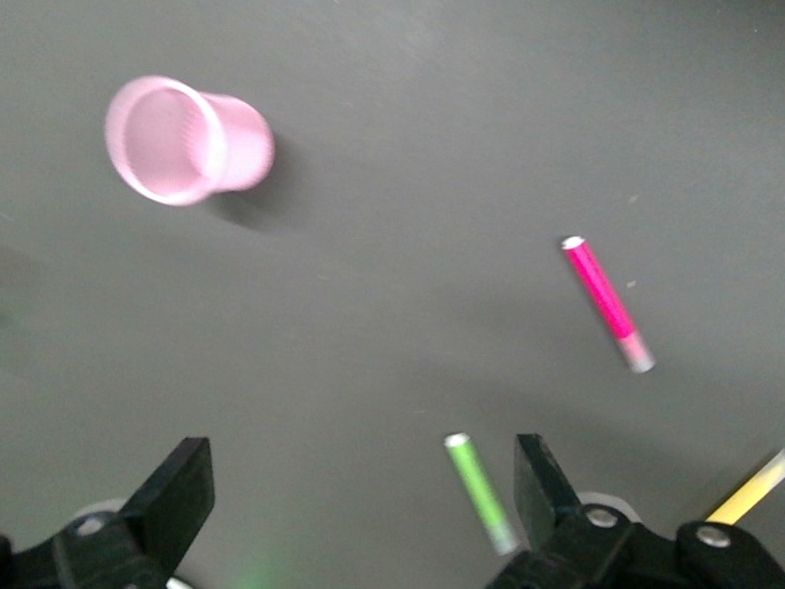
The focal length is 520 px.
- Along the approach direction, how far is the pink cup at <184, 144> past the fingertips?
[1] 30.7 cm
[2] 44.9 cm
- [1] 30.7 cm
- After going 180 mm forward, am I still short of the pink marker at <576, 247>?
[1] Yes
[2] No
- [1] Yes
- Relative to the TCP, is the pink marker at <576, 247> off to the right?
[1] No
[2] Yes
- [2] Yes
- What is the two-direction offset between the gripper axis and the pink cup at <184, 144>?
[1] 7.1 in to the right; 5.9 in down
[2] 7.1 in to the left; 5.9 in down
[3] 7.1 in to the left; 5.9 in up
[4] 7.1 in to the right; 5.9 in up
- [3] 7.1 in to the left; 5.9 in up
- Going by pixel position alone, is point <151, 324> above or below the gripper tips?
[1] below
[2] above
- [2] above
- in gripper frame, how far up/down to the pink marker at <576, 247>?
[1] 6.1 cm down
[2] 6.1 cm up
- [2] 6.1 cm up
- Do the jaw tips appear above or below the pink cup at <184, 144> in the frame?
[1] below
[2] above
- [1] below
